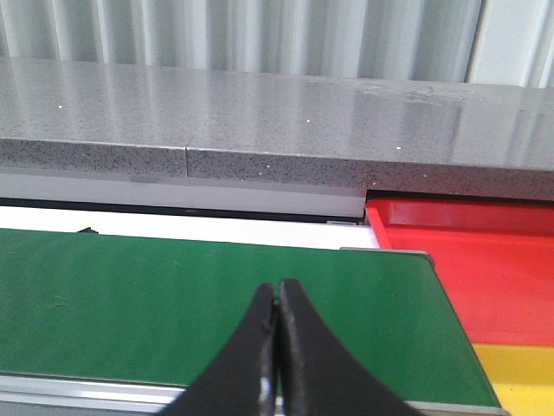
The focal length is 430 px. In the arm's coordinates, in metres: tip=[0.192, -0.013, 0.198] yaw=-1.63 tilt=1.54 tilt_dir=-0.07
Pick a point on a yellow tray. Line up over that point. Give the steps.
Yellow tray: pixel (520, 372)
Spot straight below the gripper: below the image
Error right in the image ≈ 0.192 m
Error up in the image ≈ 0.157 m
Image right, in the arm's axes = (cos(yaw), sin(yaw)) = (cos(-1.63), sin(-1.63)) = (-0.059, -0.998)
Image up, in the arm's axes = (-sin(yaw), cos(yaw)) = (0.998, -0.059)
Move = error right × image right + error up × image up = 0.192 × (-0.059, -0.998) + 0.157 × (0.998, -0.059) = (0.145, -0.201) m
Target = tip + move = (0.192, -0.013) + (0.145, -0.201) = (0.337, -0.214) m
Length of the move = √(0.145² + (-0.201)²) = 0.248 m
Lined up already (within 0.02 m)? 0.248 ≥ 0.02, so no
